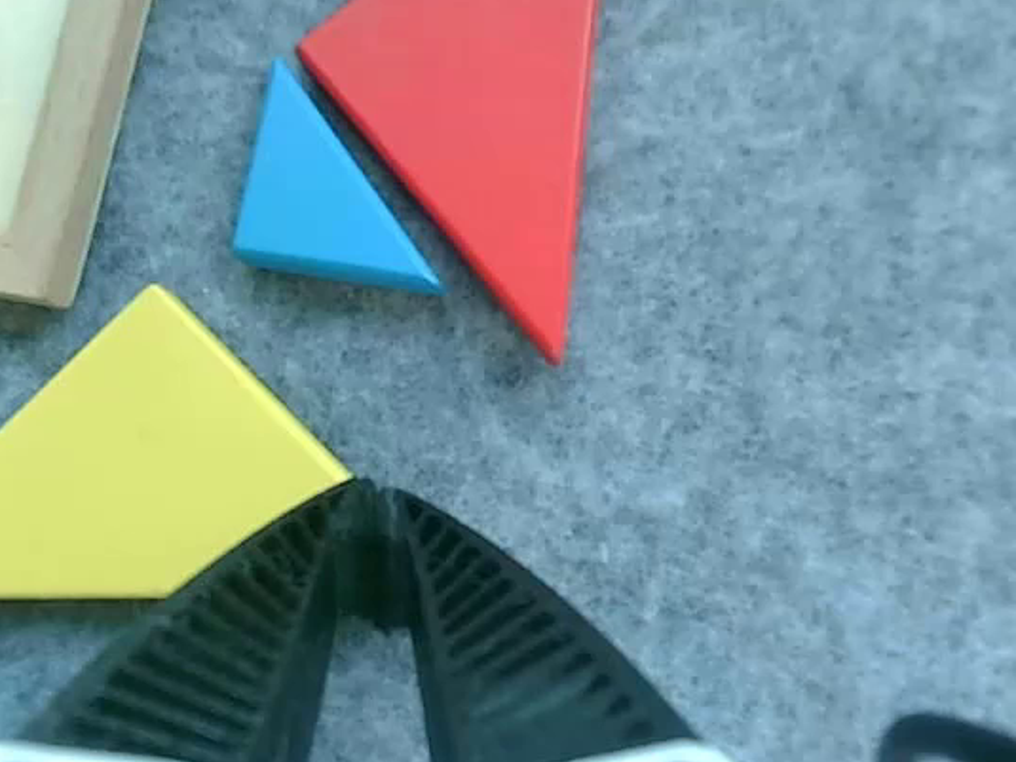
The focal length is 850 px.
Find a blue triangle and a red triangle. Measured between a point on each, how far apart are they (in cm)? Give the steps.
Blue triangle: at (314, 217), depth: about 13.6 cm
Red triangle: at (456, 61), depth: about 13.8 cm
Difference across the image: about 3.4 cm
Depth difference = 13.8 - 13.6 = 0.2 cm
Distance = sqrt(difference across the image^2 + depth difference^2) = sqrt(3.4^2 + 0.2^2) = 3.4 cm
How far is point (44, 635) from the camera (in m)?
0.14
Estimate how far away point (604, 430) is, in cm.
13.8
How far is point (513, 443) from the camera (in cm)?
13.8
